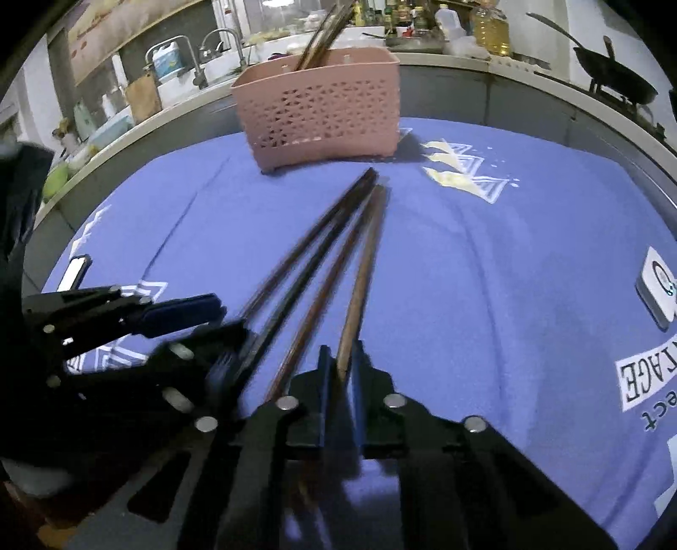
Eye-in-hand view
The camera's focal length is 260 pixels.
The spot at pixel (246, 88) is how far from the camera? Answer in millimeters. about 175 millimeters
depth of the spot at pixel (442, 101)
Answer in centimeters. about 63.3 centimeters
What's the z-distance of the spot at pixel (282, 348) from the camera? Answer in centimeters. about 13.7 centimeters
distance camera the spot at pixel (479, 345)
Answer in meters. about 0.120 meters
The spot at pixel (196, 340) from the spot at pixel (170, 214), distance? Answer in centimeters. about 21.4 centimeters
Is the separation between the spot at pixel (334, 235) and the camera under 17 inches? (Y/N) Y
